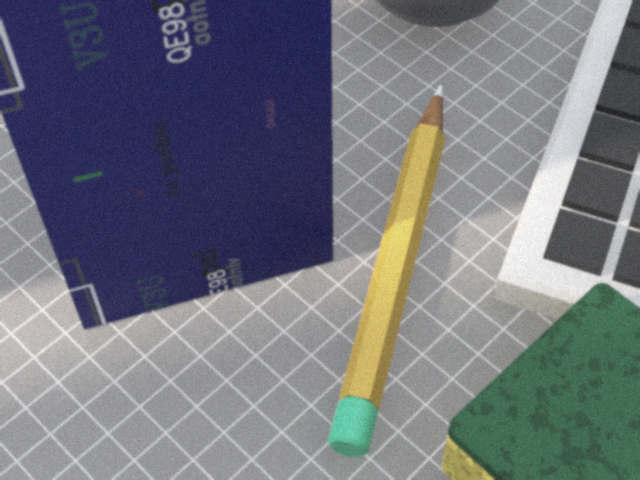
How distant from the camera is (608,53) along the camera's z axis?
0.34 meters

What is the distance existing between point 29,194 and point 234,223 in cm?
8.0

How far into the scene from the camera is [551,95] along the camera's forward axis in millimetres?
347

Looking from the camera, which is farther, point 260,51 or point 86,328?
point 86,328

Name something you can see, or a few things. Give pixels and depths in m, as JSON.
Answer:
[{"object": "pencil", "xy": [388, 287], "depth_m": 0.295}]

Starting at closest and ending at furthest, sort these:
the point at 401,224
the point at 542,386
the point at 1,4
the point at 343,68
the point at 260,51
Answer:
1. the point at 1,4
2. the point at 260,51
3. the point at 542,386
4. the point at 401,224
5. the point at 343,68

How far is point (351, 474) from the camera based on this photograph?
0.28m

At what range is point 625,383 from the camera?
0.26 meters

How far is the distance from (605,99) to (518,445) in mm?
121

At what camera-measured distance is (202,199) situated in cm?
27.0

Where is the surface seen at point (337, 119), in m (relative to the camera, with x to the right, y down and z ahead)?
(0.005, -0.038, 0.343)

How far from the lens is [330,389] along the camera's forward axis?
289 millimetres

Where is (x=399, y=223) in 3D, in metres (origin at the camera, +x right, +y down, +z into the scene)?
(0.022, -0.005, 0.307)

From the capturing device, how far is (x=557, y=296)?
290mm

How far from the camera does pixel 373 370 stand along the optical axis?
11.04 inches

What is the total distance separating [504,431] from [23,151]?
126 mm

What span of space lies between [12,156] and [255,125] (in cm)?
11.4

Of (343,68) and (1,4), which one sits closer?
(1,4)
